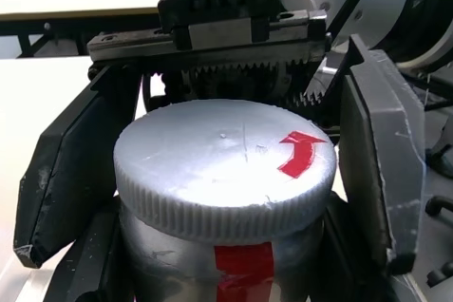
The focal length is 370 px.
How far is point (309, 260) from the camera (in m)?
0.098
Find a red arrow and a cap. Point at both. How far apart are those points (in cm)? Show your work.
Red arrow: pixel (300, 161), depth ≈ 9.1 cm
Cap: pixel (214, 171), depth ≈ 8.8 cm
Offset across the image ≈ 2.1 cm
Depth offset = 9.1 − 8.8 = 0.3 cm
Total distance = √(offset across the image² + depth offset²) = √(2.1² + 0.3²) = 2.1 cm
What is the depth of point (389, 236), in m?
0.070
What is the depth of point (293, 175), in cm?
8.7
